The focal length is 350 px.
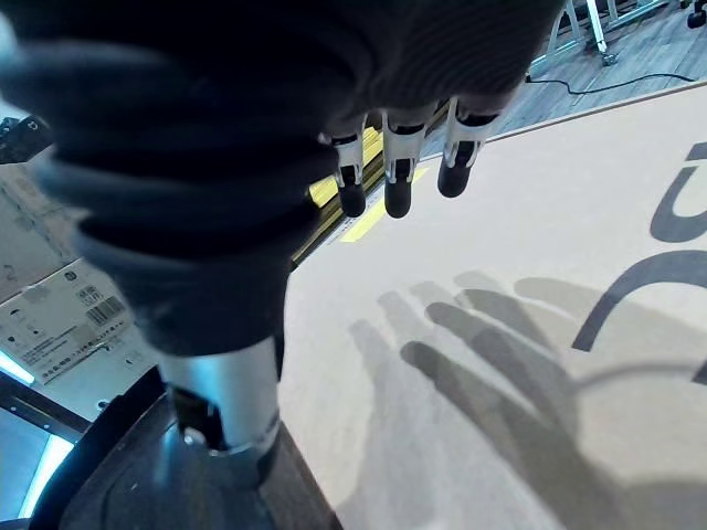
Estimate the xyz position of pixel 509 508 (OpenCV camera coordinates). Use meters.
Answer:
(0.046, 0.059, 0.092)

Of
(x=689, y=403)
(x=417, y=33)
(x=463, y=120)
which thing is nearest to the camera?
(x=417, y=33)

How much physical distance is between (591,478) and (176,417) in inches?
3.93

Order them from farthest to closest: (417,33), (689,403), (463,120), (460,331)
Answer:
1. (460,331)
2. (463,120)
3. (689,403)
4. (417,33)

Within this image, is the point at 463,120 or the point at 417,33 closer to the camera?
the point at 417,33

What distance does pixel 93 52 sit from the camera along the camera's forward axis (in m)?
0.043

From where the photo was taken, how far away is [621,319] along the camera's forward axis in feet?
0.371

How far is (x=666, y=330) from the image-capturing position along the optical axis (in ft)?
0.338

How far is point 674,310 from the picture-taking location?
0.106 meters

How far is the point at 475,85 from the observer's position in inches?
3.34

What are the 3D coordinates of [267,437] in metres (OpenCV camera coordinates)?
(-0.014, 0.033, 0.074)

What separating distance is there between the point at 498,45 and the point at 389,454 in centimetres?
12.1

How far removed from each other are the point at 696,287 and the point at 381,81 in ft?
0.380

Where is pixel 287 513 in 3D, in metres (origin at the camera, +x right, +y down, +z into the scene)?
(-0.013, 0.064, 0.097)

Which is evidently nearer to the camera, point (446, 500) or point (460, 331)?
point (446, 500)

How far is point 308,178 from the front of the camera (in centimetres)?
6.2

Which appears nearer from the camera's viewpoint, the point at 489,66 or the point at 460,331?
the point at 489,66

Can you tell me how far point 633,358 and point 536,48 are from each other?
0.090 metres

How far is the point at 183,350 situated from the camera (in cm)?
6.1

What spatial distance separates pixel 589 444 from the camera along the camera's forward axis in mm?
93

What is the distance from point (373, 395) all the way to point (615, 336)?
86 mm

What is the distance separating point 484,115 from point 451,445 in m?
0.106

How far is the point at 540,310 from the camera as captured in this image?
132 mm
